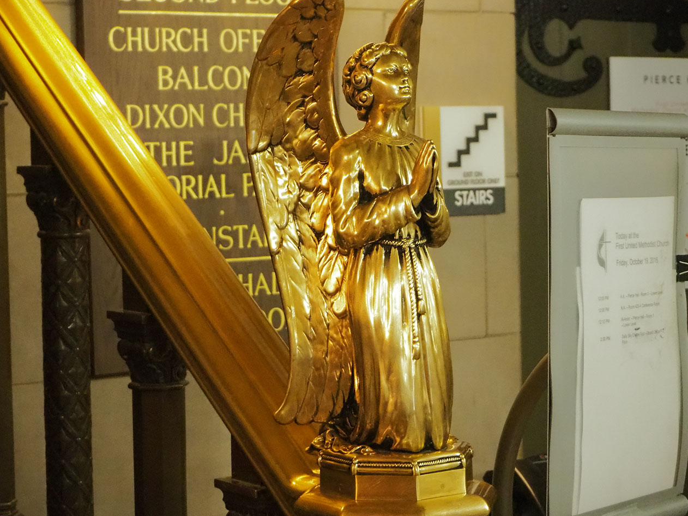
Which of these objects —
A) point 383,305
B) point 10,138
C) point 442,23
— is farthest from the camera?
point 442,23

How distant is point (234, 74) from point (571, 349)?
6.05ft

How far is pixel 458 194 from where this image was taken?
3.32 meters

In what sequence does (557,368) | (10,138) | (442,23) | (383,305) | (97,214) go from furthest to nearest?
(442,23)
(10,138)
(557,368)
(97,214)
(383,305)

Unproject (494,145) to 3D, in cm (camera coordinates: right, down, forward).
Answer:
(53, -40, 336)

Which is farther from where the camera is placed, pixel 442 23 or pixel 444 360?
pixel 442 23

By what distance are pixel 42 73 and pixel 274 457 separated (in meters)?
0.70

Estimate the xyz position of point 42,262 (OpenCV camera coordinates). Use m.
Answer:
(-0.47, 0.01, 1.49)

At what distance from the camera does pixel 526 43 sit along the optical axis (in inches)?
149

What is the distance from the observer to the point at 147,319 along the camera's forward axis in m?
1.12

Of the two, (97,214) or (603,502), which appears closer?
(97,214)

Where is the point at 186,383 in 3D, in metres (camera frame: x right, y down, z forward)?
(-0.19, 0.15, 1.15)

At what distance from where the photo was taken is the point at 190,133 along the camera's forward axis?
3.00 meters

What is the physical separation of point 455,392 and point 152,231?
2.33 meters

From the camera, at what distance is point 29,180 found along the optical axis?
1421 mm

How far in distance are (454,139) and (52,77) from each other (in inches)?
85.6

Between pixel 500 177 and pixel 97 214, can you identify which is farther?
pixel 500 177

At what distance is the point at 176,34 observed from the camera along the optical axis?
2960 mm

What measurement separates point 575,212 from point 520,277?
88.2 inches

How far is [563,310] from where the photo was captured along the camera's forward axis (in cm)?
147

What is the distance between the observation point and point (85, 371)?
59.0 inches

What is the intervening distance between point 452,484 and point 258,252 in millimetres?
2314

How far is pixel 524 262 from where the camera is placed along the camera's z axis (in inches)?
148
